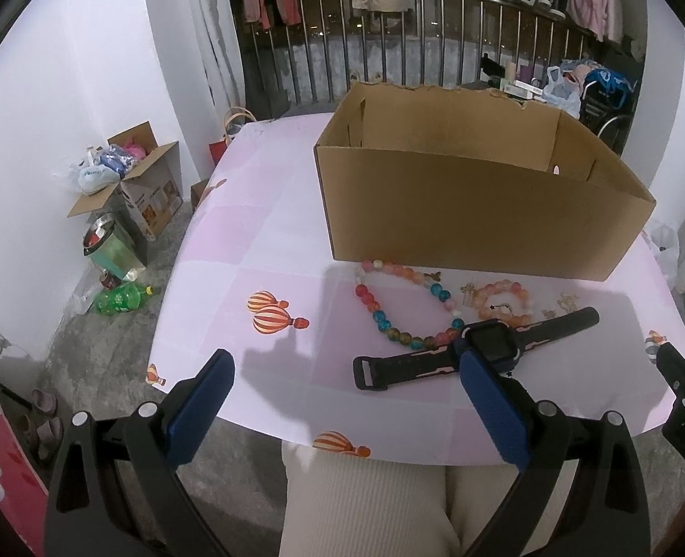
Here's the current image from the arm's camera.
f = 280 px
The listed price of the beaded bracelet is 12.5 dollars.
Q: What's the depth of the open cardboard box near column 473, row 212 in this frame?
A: 0.192 metres
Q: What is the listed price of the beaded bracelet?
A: 12.5 dollars
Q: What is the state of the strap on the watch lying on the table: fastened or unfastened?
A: Unfastened and laid out
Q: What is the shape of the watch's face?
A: The watch's face is square with rounded corners.
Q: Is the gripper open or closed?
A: Open
